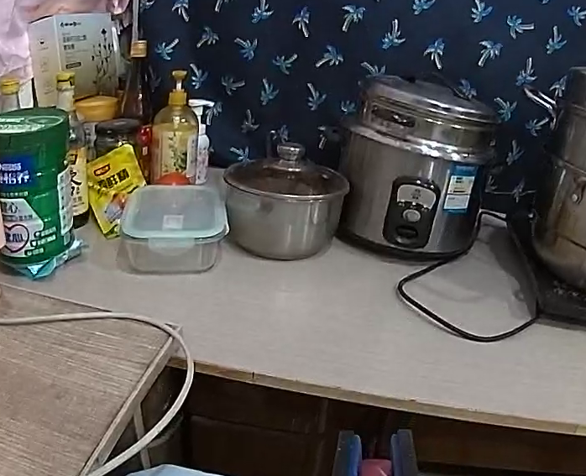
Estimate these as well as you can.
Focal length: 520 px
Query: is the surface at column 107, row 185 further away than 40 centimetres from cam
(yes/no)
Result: Yes.
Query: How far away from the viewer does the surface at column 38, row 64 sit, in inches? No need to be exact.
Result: About 32 inches from the camera.
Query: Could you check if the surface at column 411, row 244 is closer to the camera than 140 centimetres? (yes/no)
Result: Yes.
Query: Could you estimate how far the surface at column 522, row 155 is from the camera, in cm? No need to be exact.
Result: Depth: 96 centimetres.
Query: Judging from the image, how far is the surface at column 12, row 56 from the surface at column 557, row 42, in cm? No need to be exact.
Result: They're about 96 centimetres apart.
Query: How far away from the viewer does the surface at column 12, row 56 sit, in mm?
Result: Its depth is about 728 millimetres.
